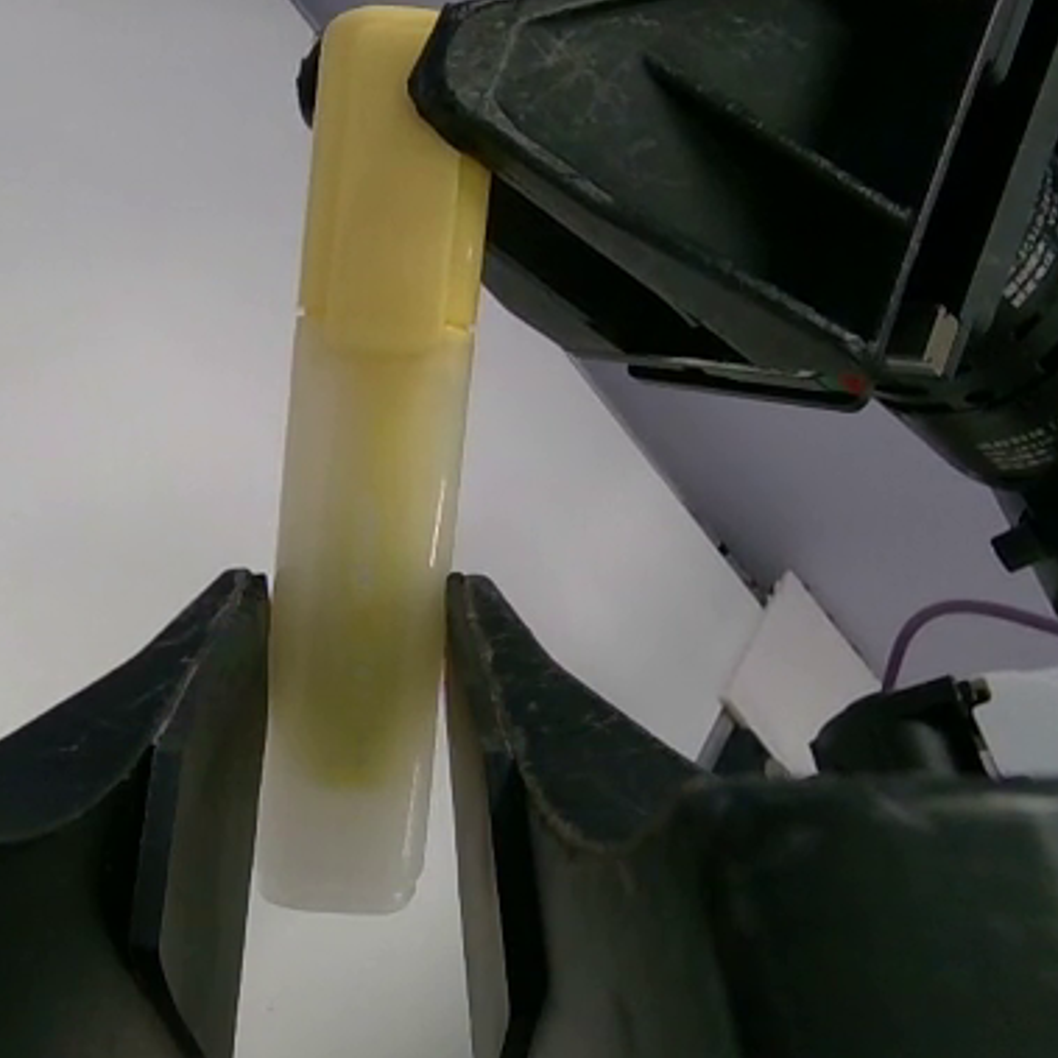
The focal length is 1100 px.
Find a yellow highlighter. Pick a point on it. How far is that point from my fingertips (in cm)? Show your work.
Where the fingertips would meet: pixel (356, 592), depth ≈ 14.9 cm
Yellow highlighter: pixel (395, 221), depth ≈ 13.8 cm
Forward = object depth - fingertip depth = 13.8 - 14.9 = -1.1 cm
Right of the fingertips ≈ 0.5 cm
Down from the fingertips ≈ -4.8 cm
Total distance = √(forward² + right² + down²) = √((-1.1)² + 0.5² + (-4.8)²) = 4.9 cm
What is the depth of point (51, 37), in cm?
54.3
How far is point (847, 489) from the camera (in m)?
0.740
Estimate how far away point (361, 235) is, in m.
0.138
